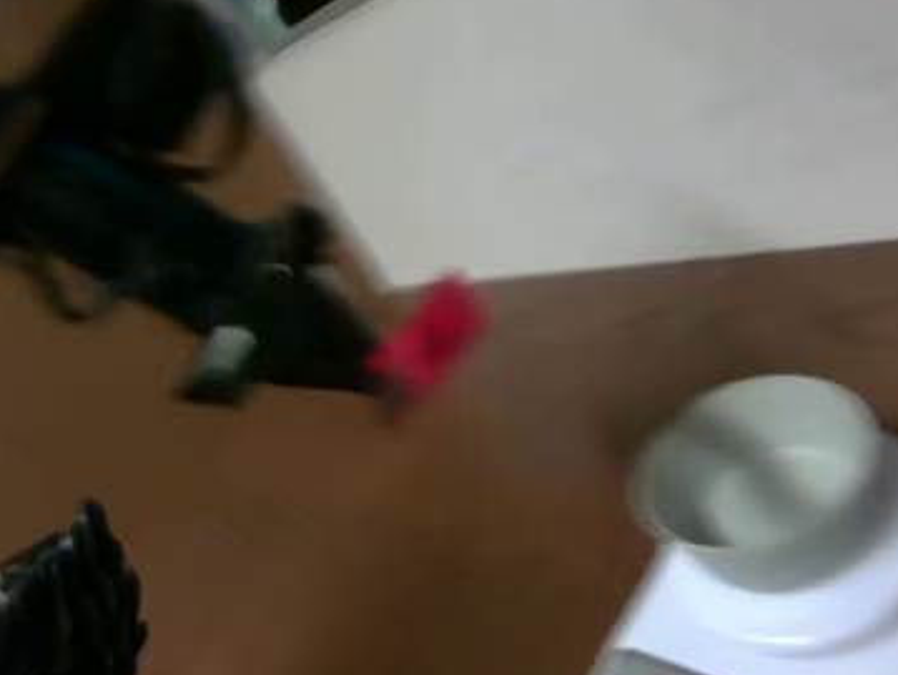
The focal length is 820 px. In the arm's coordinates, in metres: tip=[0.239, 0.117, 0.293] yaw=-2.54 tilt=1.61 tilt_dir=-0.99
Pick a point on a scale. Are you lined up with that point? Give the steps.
Scale: pixel (728, 653)
Where the gripper would land, going straight down: below the image
Offset right in the image: about -0.024 m
Offset up in the image: about 0.221 m
Image right, in the arm's axes = (cos(yaw), sin(yaw)) = (cos(-2.54), sin(-2.54)) = (-0.824, -0.566)
Image up, in the arm's axes = (-sin(yaw), cos(yaw)) = (0.566, -0.824)
Move = offset right * image right + offset up * image up = -0.024 * (-0.824, -0.566) + 0.221 * (0.566, -0.824) = (0.145, -0.169) m
Target = tip + move = (0.239, 0.117) + (0.145, -0.169) = (0.384, -0.052) m
Length of the move = sqrt(0.145^2 + (-0.169)^2) = 0.223 m
Lined up (within 0.02 m)? 0.223 >= 0.02, so no
